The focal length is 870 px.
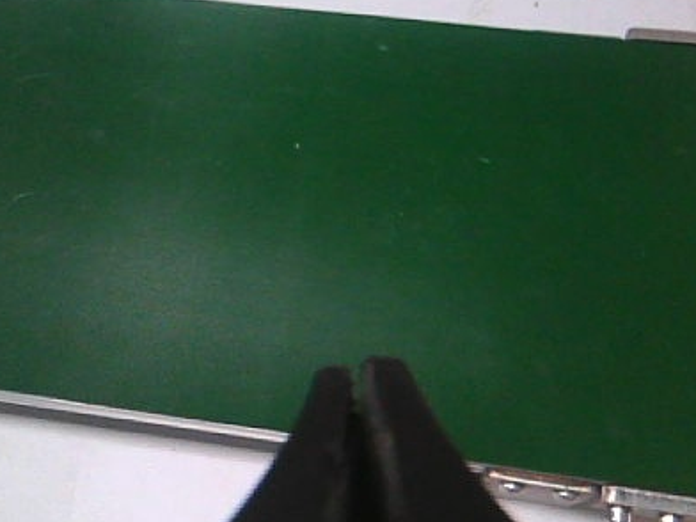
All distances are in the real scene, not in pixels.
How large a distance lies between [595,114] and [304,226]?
105mm

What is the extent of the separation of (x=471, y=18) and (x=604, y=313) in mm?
170

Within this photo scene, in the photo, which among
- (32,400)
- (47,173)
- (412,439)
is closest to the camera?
(412,439)

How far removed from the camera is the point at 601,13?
381 mm

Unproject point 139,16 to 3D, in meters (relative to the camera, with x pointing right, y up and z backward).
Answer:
(-0.076, 0.089, -0.315)

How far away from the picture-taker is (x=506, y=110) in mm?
294

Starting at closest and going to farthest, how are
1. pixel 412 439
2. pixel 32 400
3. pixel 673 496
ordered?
pixel 412 439
pixel 673 496
pixel 32 400

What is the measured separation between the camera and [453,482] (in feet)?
0.283

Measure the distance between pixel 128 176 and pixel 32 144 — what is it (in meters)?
0.037

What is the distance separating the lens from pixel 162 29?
0.313 m

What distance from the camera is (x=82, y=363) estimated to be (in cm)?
27.8

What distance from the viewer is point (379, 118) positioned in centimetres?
29.7

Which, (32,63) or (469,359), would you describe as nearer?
(469,359)

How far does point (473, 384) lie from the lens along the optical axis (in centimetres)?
26.7

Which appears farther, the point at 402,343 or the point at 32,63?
the point at 32,63

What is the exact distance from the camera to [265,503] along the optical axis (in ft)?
0.275

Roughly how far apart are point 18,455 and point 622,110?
0.834ft

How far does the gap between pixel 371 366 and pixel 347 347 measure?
0.163m

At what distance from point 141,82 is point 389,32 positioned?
90 millimetres

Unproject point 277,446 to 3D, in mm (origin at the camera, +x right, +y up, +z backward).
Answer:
(-22, -58, -281)

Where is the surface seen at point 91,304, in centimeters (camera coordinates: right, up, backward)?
(-8.2, -1.4, -28.4)

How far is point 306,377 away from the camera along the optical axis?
0.272 meters
